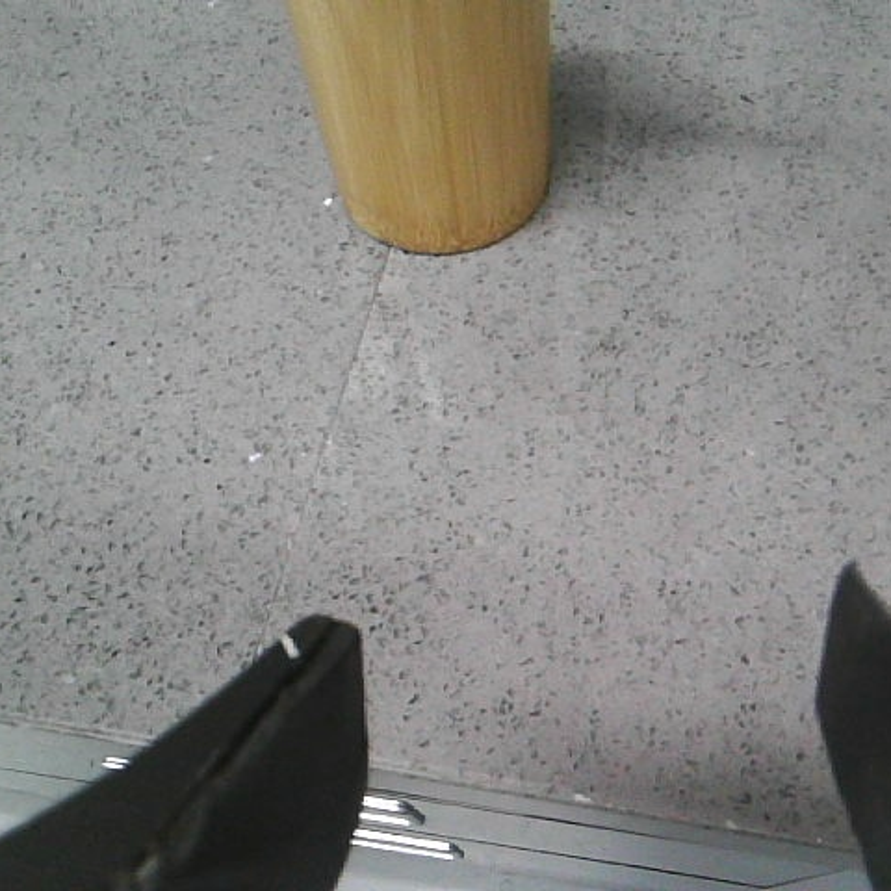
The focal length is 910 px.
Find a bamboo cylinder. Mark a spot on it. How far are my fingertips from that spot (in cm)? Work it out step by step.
Where the fingertips would meet: pixel (593, 674), depth ≈ 11.7 cm
Bamboo cylinder: pixel (429, 88), depth ≈ 27.0 cm
Ahead = object depth - fingertip depth = 27.0 - 11.7 = 15.3 cm
Right of the fingertips ≈ -4.4 cm
Down from the fingertips ≈ -13.1 cm
Total distance = √(ahead² + right² + down²) = √(15.3² + (-4.4)² + (-13.1)²) = 20.6 cm
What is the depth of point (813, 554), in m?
0.275
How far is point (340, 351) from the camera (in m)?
0.310
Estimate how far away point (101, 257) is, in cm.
32.9
